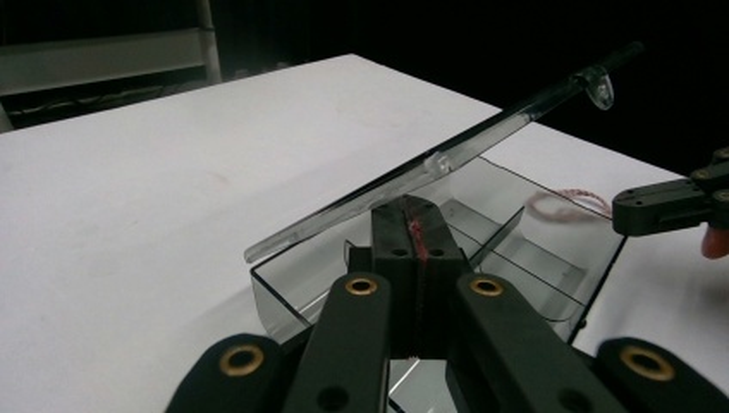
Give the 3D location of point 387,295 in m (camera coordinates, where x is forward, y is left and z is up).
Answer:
(0.068, -0.004, -0.016)

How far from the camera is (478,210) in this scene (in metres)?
0.291

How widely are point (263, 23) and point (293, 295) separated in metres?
1.773

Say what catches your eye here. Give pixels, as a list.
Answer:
- tilted lid (430,164)

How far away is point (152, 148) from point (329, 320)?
31.8cm

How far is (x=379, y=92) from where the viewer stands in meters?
0.465

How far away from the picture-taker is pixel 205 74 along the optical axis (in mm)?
1676

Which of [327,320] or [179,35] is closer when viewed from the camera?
[327,320]

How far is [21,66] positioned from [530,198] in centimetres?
169.5

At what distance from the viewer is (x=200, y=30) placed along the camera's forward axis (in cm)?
154.4

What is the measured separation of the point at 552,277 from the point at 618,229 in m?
0.050

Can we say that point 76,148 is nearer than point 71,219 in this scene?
No

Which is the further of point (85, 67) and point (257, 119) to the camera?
point (85, 67)

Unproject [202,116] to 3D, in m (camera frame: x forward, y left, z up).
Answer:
(0.372, 0.163, 0.091)

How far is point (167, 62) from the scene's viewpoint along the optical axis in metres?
1.546

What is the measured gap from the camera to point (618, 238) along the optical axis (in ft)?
0.731

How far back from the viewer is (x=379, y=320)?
6.1 cm

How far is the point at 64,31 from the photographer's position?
4.244 ft
